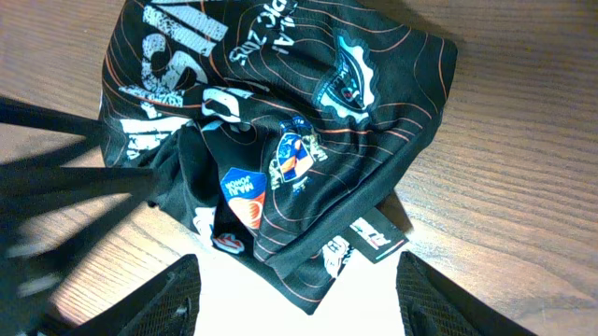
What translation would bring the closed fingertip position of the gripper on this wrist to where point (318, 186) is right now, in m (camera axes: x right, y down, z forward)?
(0.013, -0.024, 0.078)

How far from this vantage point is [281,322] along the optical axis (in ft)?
0.776

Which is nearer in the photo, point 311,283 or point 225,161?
point 225,161

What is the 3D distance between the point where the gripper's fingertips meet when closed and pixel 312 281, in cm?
12.1

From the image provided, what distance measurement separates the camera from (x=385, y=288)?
0.682ft

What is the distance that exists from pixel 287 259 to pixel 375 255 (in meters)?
0.058

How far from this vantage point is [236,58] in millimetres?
184

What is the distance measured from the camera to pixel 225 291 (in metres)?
0.250

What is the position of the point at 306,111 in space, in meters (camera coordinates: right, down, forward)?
(0.006, -0.032, 0.177)

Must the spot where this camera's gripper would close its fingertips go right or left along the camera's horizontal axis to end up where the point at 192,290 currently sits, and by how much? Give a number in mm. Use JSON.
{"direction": "left", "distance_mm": 30}

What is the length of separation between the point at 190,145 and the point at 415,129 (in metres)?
0.135

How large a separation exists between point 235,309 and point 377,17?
0.772 feet

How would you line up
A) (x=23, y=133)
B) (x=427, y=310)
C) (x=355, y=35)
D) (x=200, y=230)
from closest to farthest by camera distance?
1. (x=427, y=310)
2. (x=355, y=35)
3. (x=200, y=230)
4. (x=23, y=133)

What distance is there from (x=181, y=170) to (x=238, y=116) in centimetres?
5.1

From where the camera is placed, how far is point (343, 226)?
173mm

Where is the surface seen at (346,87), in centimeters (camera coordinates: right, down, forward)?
(2.9, -4.6, 17.6)

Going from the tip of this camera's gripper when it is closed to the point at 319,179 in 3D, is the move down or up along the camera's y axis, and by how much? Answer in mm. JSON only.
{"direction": "up", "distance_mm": 27}

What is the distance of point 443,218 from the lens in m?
0.191

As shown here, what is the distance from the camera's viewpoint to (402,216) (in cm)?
20.0

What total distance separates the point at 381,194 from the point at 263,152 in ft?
0.244

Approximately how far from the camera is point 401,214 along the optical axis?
0.654 feet

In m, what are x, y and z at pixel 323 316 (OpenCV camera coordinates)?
(0.021, 0.112, 0.225)

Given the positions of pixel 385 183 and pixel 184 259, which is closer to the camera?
pixel 184 259

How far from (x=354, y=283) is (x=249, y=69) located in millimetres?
161

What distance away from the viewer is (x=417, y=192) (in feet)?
0.640

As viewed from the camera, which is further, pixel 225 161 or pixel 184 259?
pixel 225 161

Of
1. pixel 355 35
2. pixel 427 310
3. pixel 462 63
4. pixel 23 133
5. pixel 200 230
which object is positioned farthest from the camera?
pixel 23 133
